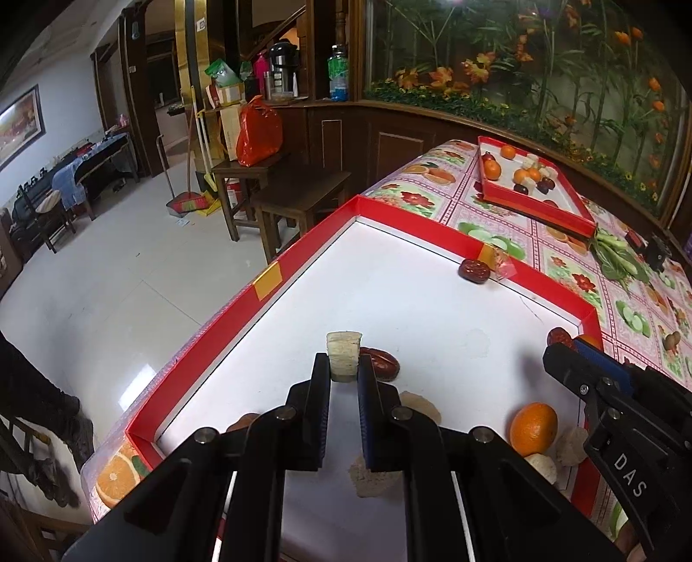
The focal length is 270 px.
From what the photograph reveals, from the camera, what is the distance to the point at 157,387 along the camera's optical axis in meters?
0.112

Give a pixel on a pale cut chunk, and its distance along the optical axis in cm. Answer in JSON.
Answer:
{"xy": [344, 355], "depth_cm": 11.7}

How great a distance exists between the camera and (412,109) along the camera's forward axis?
97.4 cm

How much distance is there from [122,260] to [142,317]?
0.727 metres

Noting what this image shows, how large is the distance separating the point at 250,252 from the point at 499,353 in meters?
1.446

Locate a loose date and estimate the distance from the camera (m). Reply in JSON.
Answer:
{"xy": [381, 362], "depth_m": 0.145}

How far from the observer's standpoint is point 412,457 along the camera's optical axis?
0.060 m

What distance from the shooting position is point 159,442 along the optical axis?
0.373ft

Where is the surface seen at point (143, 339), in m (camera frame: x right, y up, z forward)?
(-0.980, -0.230, 1.032)

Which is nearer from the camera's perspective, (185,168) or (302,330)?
(302,330)

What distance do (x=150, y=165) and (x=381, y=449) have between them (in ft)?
12.162

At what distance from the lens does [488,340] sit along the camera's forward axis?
173 millimetres

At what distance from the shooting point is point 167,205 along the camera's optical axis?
1715mm

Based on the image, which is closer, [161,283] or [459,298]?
[459,298]

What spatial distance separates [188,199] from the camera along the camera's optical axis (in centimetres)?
173.2

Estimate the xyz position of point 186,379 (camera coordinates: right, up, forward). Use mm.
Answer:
(-91, -51, 130)

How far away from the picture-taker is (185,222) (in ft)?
5.517

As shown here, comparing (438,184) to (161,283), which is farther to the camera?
(161,283)

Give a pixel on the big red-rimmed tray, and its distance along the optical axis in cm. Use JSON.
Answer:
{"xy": [303, 255], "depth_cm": 19.9}

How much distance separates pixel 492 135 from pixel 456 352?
1.167 meters
